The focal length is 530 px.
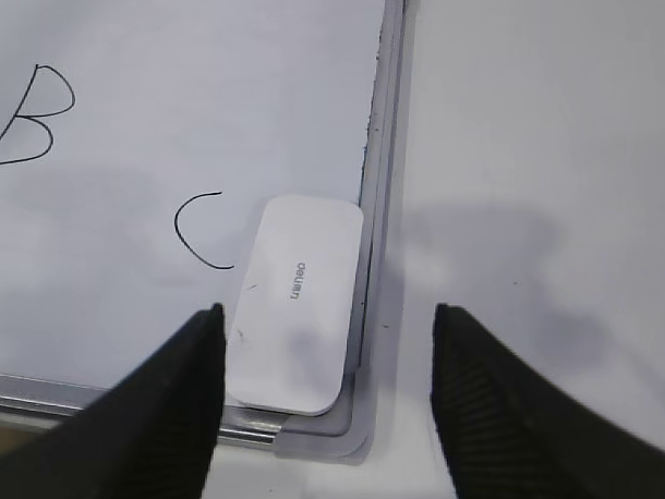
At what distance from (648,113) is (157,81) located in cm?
40.0

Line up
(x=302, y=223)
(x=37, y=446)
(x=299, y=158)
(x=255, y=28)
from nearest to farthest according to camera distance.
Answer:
(x=37, y=446), (x=302, y=223), (x=299, y=158), (x=255, y=28)

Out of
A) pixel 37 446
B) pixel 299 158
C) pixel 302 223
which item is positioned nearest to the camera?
pixel 37 446

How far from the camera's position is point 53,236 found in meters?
0.36

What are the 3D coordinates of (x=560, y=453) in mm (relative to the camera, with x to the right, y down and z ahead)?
(29, 26, 69)

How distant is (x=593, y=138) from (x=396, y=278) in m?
0.20

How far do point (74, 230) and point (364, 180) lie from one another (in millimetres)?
200

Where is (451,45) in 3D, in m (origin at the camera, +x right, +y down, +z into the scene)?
(0.107, -0.184, 0.478)

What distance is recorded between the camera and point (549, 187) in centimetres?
39.0

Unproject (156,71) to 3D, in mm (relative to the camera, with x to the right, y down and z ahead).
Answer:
(-147, -149, 445)

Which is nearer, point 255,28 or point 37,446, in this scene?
point 37,446

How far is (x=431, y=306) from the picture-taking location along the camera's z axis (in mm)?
338

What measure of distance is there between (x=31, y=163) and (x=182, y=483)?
1.222 ft

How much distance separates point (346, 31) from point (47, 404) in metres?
0.37

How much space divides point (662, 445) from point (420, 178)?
21.9 cm

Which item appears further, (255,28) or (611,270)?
(255,28)

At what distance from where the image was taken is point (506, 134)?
0.42m

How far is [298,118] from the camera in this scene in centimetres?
41.8

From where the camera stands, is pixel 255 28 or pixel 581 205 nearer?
pixel 581 205

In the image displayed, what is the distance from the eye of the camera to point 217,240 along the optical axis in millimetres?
355

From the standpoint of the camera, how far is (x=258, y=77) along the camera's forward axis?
1.458ft

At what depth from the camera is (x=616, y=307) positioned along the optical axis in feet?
1.11

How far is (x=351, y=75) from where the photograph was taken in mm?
445
